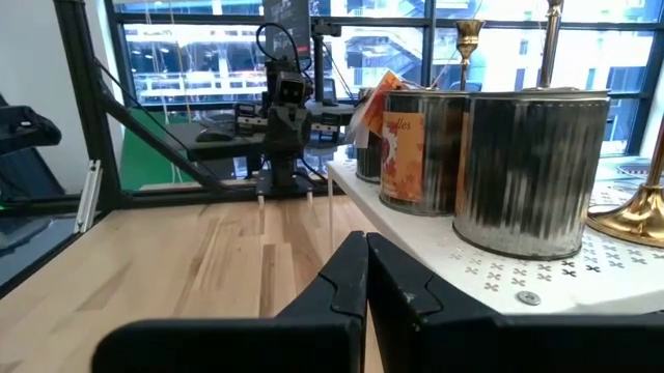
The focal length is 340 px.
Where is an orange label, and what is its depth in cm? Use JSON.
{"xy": [402, 160], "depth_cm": 25.4}
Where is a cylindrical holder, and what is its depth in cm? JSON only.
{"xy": [535, 128], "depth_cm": 17.2}
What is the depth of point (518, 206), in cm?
18.6
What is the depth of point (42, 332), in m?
0.357
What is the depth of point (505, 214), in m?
0.191
